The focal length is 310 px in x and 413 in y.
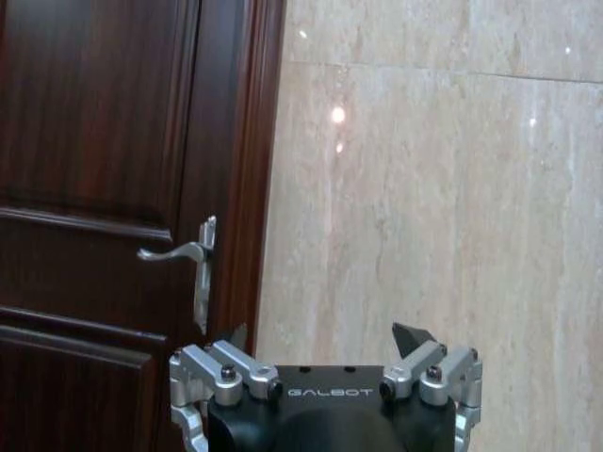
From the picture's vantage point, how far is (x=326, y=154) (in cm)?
41.5

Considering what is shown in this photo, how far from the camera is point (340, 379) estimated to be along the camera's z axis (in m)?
0.135

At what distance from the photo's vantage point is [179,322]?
20.71 inches

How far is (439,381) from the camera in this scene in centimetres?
12.6

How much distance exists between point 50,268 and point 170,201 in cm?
25.1

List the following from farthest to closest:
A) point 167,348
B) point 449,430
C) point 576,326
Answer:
point 167,348, point 576,326, point 449,430

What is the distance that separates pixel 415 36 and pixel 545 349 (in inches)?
13.30

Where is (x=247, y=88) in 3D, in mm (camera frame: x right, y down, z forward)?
(-80, -146, 417)

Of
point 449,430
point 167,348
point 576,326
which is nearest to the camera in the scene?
point 449,430

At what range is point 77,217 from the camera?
56.4 cm

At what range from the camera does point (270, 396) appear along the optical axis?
0.123 m

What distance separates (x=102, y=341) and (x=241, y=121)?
399 mm

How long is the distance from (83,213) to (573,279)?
76.4cm

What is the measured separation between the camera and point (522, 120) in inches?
15.25

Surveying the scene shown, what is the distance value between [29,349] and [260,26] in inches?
23.55

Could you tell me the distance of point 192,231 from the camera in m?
0.532

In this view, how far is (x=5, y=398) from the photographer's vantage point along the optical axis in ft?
1.841

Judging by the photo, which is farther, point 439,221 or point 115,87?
point 115,87

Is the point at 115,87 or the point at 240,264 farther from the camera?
the point at 115,87

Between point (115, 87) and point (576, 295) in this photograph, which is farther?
point (115, 87)

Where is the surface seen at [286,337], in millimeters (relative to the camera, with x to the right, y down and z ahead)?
(-25, 106, 407)

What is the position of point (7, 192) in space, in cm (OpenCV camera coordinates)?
(-57.4, -5.5, 58.5)

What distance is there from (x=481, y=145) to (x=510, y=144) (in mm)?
34
